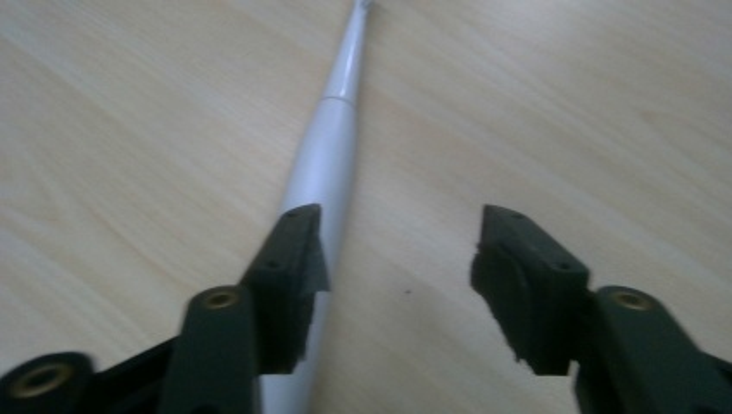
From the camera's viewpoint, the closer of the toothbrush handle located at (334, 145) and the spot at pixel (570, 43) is the toothbrush handle located at (334, 145).
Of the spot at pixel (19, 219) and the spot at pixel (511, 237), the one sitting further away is the spot at pixel (19, 219).
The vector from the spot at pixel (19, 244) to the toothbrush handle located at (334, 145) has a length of 13 cm.
